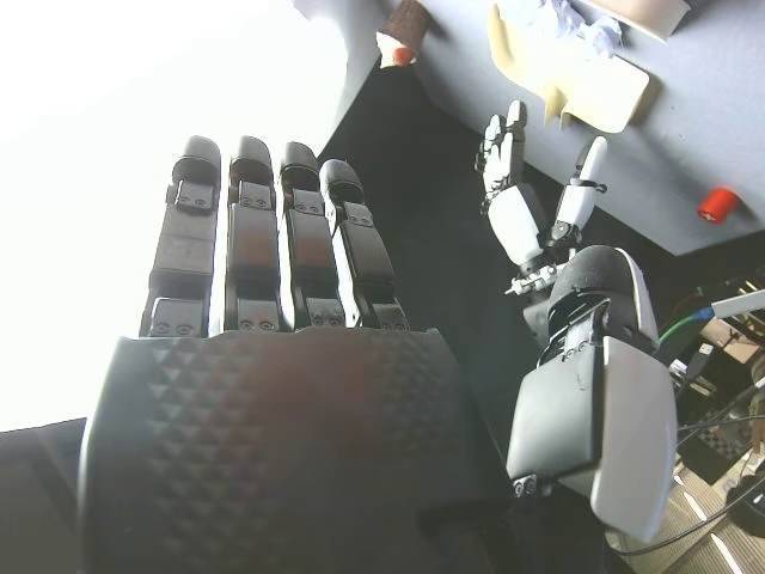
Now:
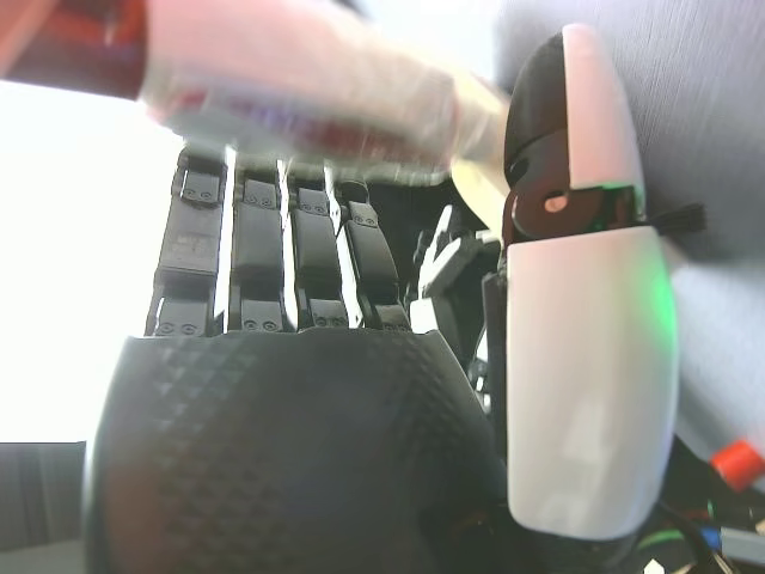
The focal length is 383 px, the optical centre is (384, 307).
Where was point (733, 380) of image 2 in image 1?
[710, 123]
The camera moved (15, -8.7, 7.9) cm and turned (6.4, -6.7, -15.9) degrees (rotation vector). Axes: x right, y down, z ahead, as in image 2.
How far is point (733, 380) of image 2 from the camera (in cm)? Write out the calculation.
Same point in image 1: (710, 123)
Lens distortion: too large to triangulate
Depth: about 22.6 cm
